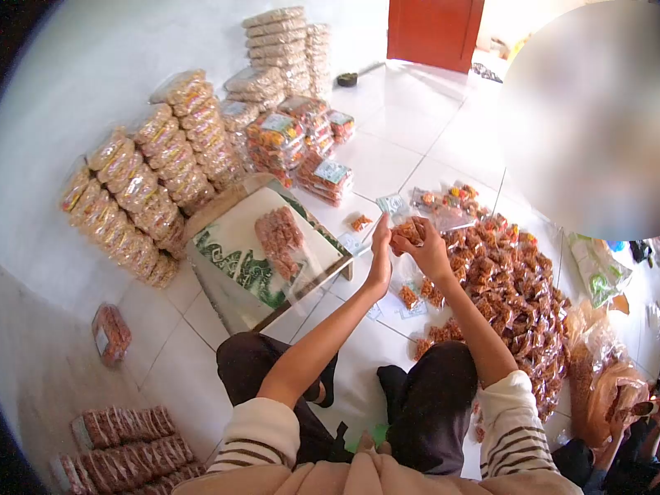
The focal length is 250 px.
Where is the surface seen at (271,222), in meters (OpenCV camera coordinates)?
(-0.168, -0.071, 0.708)

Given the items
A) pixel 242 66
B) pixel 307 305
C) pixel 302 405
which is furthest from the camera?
pixel 242 66

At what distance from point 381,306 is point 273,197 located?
0.48 meters

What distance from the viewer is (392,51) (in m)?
1.35

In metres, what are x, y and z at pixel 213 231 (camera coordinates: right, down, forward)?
(-0.373, -0.053, 0.748)

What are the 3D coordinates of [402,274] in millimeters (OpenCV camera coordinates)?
(243, 90, 818)

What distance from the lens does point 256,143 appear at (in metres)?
0.90

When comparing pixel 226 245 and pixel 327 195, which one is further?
pixel 327 195

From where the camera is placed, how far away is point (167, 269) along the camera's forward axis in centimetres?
84.8

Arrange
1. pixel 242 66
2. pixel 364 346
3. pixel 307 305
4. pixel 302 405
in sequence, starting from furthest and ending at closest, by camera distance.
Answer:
pixel 242 66, pixel 364 346, pixel 307 305, pixel 302 405

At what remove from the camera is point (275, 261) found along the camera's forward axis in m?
0.66

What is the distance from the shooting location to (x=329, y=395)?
0.62 metres

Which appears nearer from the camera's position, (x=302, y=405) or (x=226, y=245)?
(x=302, y=405)

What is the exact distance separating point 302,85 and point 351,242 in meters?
0.77

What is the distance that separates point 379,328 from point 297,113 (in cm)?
85.4

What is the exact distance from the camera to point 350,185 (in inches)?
36.49

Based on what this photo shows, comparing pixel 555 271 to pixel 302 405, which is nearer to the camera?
pixel 302 405

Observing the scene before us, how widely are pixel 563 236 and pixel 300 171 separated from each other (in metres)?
1.23

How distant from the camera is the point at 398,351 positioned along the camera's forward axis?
0.69 metres

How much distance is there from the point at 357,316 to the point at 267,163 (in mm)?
798

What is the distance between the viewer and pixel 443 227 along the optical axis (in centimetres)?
85.9

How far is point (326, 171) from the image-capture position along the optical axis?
0.89 metres

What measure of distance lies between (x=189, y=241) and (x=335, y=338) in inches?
24.45
